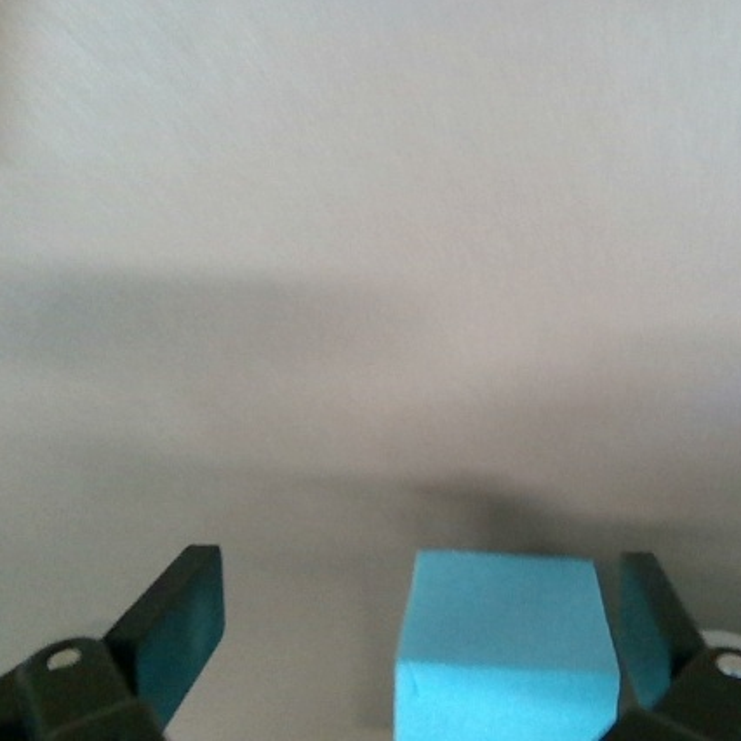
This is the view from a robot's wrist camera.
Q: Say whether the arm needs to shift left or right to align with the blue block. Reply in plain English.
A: That's right.
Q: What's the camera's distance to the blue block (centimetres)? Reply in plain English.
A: Around 18.2 centimeters.
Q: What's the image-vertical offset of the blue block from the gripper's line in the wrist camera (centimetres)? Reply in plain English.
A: Moving 2.8 centimeters down aligns it.
